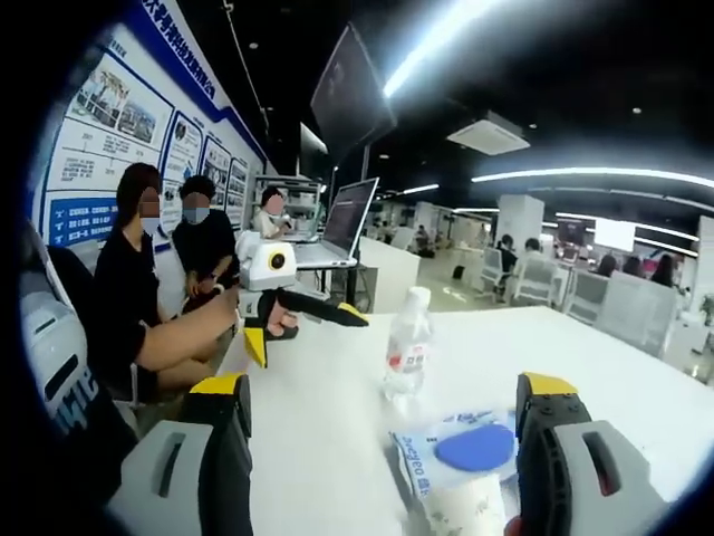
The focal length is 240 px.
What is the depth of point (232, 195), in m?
3.07
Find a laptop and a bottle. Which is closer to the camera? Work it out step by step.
Laptop: at (326, 257), depth ≈ 68.1 cm
Bottle: at (413, 329), depth ≈ 29.7 cm
Depths: 29.7 < 68.1
Answer: bottle
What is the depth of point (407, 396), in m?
0.33
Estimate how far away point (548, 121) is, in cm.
199.2
